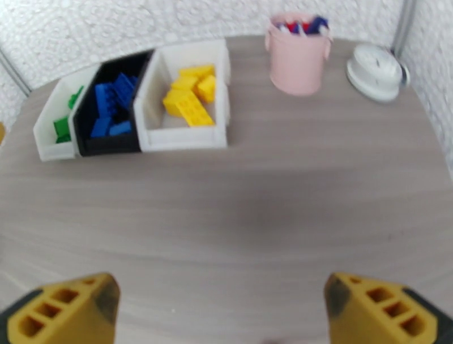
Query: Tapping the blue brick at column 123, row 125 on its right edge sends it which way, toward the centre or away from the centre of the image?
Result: away from the centre
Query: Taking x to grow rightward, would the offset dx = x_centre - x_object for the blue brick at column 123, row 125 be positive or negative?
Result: positive
